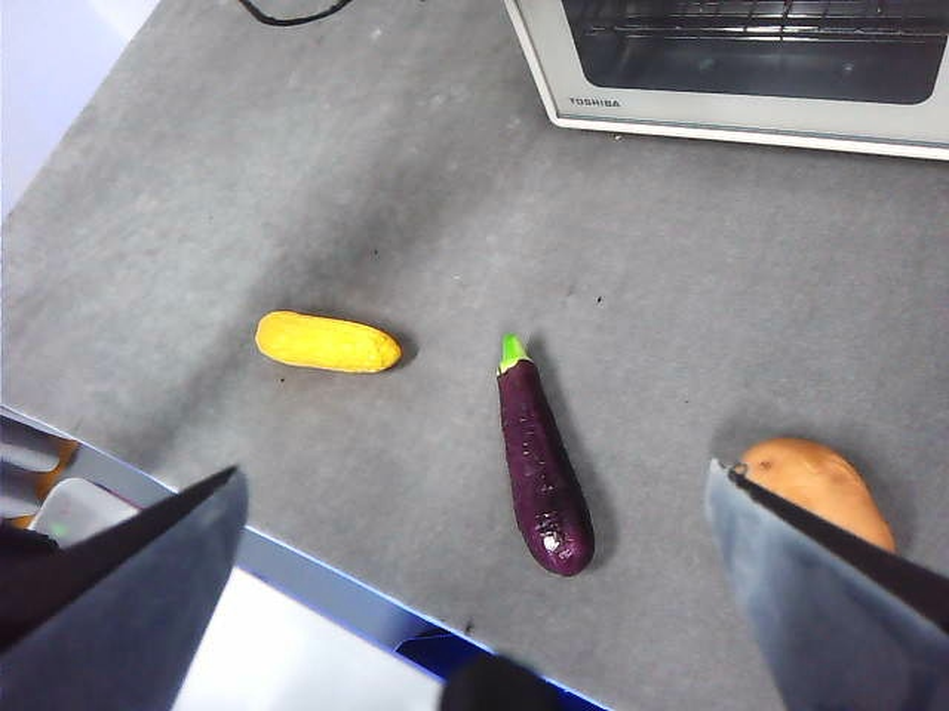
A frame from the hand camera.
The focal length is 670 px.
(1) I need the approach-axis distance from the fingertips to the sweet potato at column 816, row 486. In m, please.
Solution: About 0.184m, forward only.
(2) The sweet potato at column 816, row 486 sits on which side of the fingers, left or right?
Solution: The answer is right.
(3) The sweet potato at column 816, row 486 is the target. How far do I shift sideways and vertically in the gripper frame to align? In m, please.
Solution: It's 0.172m right and 0.118m down in the gripper's frame.
